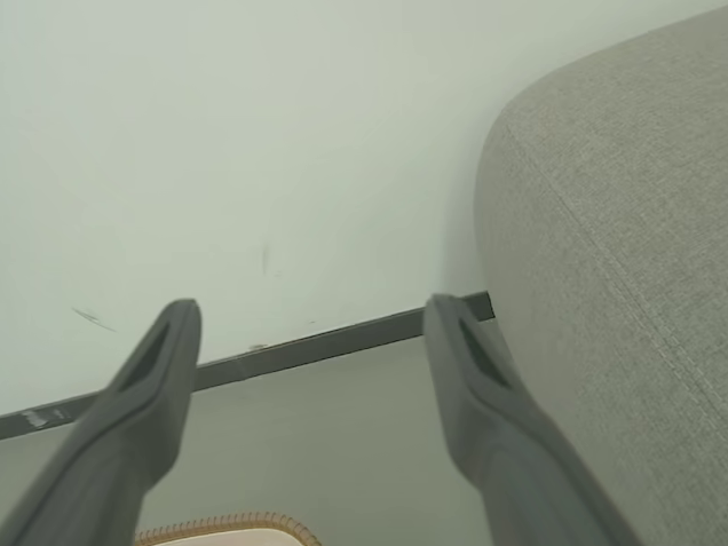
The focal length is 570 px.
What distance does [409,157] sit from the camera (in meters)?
0.623

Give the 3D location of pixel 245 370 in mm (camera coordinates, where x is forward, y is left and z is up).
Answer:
(795, 168, -140)

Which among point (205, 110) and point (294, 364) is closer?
point (205, 110)

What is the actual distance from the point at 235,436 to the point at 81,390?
263 millimetres

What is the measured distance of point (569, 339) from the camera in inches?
13.72

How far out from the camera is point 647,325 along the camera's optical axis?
11.29 inches

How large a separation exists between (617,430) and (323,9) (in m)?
0.428

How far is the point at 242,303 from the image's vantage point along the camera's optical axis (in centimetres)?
72.6

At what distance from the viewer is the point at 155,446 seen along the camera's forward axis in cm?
8.0

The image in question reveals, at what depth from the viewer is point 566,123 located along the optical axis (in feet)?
1.396

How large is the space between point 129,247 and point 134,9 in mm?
272

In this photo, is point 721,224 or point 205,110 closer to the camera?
point 721,224

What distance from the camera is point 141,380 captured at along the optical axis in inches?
3.28

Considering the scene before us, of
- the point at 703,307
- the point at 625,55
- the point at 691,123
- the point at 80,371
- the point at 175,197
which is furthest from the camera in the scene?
the point at 80,371

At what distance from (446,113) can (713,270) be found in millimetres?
367

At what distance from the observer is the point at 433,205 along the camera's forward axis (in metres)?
0.662

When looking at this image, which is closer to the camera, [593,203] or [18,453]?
[593,203]

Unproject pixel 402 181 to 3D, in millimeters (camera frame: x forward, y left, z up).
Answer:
(640, -42, 101)

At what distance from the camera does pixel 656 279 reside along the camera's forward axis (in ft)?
0.965

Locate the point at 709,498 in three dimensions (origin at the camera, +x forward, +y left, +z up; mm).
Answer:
(235, -135, -89)

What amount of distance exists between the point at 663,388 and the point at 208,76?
0.472 meters

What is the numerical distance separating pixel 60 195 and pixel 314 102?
1.015ft

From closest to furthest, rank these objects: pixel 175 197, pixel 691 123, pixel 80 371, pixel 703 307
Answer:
pixel 703 307, pixel 691 123, pixel 175 197, pixel 80 371
